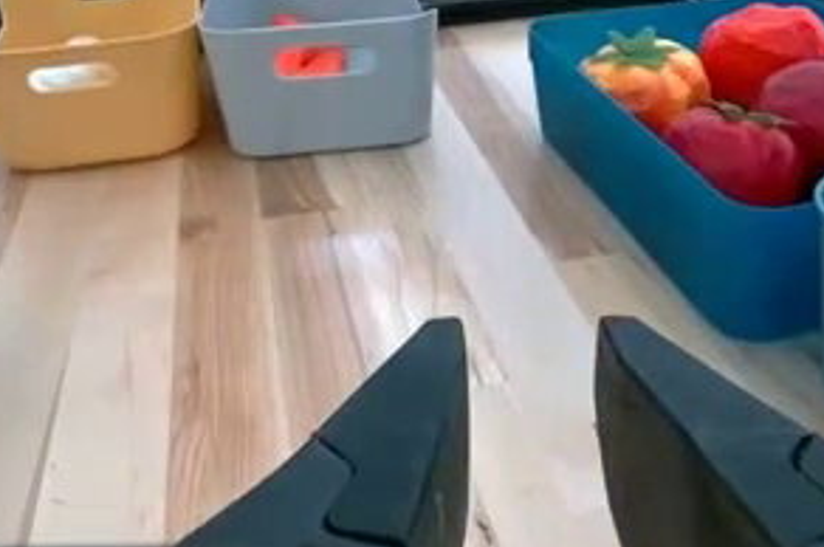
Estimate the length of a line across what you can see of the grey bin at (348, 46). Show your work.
Real span ≈ 12.7 cm
Edge pixels: (209, 58), (434, 40)
Span in pixels = √((434 − 209)² + (58 − 40)²) = 226 px
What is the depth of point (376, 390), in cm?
8.3
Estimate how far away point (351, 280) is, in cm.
42.9
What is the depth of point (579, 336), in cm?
38.5
